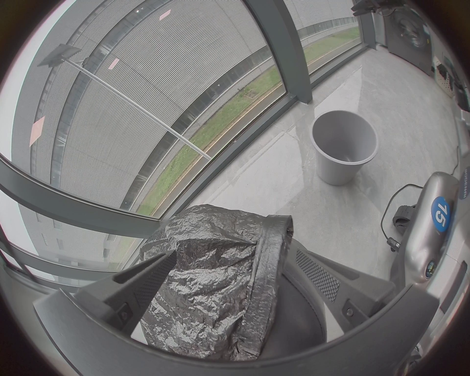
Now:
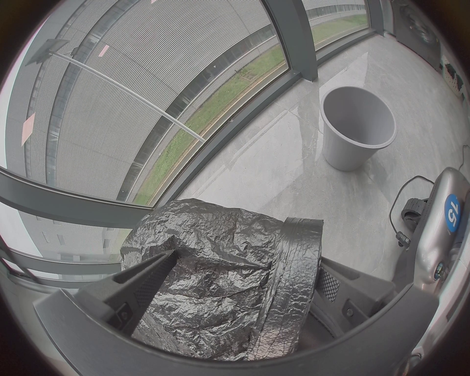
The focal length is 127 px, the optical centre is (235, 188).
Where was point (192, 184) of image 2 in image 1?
[198, 198]
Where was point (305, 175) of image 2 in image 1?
[300, 190]
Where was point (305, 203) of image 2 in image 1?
[300, 215]
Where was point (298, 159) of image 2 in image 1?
[294, 176]
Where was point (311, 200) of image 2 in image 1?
[306, 212]
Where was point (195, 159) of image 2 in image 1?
[201, 175]
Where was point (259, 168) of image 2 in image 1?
[259, 184]
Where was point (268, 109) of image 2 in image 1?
[267, 130]
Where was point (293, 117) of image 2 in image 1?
[289, 138]
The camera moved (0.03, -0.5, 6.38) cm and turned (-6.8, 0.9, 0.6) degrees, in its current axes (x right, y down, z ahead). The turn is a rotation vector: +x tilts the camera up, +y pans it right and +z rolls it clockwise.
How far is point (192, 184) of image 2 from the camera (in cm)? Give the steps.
Same point in image 1: (198, 198)
Lens distortion: small
Without the rotation = (198, 198) rotated by (6.8, -0.9, -0.6) degrees = (196, 183)
Parallax in x = 196 − 192 = 4 px, too small to triangulate
Estimated depth ≈ 77.8 cm
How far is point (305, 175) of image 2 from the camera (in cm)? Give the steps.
Same point in image 1: (300, 190)
Lens distortion: too large to triangulate
Estimated depth ≈ 48.7 cm
